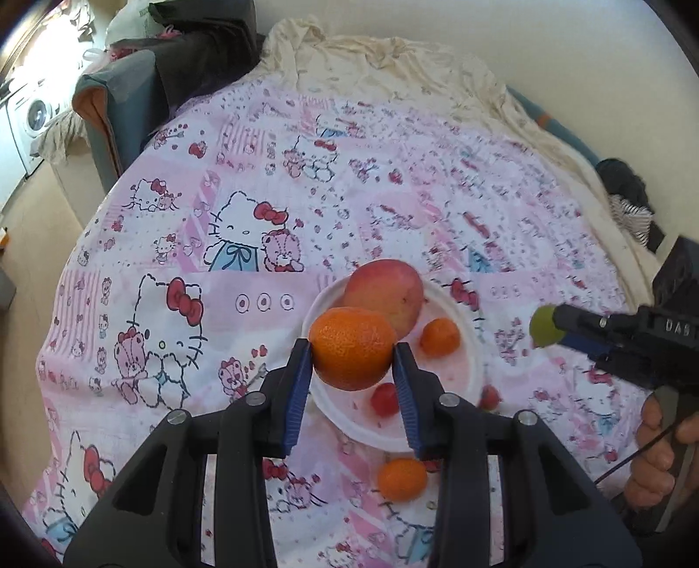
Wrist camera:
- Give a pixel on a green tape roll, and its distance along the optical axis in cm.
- This image doesn't seem to have a green tape roll in it.
- Find out if the surface at (392,407) is farther than 11 cm from the camera
(Y/N)
- Y
- Please tell me the depth of the surface at (130,221) as seen from the camera. Roughly is fine.
- 23 cm
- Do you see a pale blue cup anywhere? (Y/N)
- N
- Where in the image can you see a pink cartoon sheet?
- (245,245)
- What's the distance between the surface at (359,62) and the white plate at (474,350)? Roughly is fine.
- 117 cm
